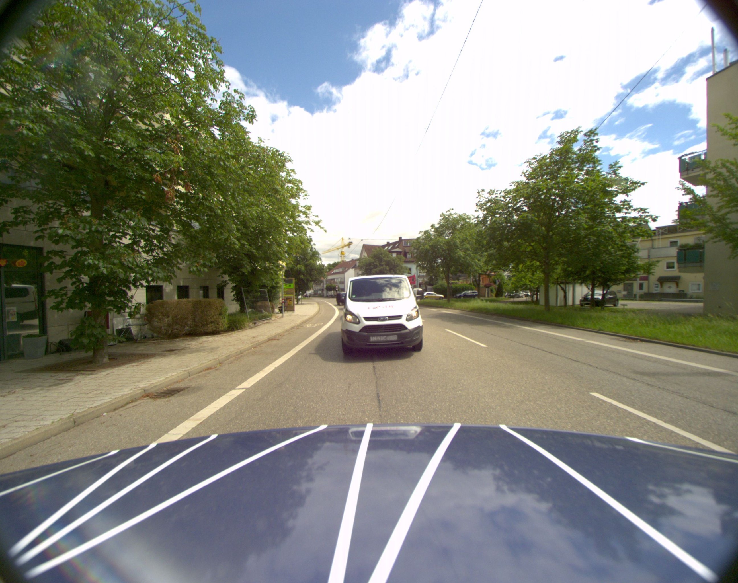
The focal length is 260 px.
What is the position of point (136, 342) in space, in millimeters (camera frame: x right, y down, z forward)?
(-8580, 1761, 9492)

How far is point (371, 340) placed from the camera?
5548 millimetres

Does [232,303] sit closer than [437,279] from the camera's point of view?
Yes

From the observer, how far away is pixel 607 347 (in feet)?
24.0

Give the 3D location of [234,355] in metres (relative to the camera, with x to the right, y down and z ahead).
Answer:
(-3.90, 1.74, 7.42)

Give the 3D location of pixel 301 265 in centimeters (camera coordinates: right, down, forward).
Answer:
(-922, -380, 3457)

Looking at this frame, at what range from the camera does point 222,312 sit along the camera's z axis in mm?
10281

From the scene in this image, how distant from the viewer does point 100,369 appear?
6.29 m

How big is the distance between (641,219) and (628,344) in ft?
20.1

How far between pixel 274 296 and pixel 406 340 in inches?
614

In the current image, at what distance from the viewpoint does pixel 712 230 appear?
1009 cm

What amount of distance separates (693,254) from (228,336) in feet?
87.4

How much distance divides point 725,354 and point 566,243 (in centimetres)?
753

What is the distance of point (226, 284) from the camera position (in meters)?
13.2

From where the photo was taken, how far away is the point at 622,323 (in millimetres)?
9422

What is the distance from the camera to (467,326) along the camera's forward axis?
1134 centimetres

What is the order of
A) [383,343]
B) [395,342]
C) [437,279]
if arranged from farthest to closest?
[437,279] → [395,342] → [383,343]

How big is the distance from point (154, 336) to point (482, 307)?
1887 cm

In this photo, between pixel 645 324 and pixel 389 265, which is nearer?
pixel 645 324

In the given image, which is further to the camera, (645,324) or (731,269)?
(731,269)

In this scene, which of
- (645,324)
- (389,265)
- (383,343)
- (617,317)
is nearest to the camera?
(383,343)

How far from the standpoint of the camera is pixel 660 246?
35387 mm

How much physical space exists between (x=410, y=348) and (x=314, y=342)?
4.32m
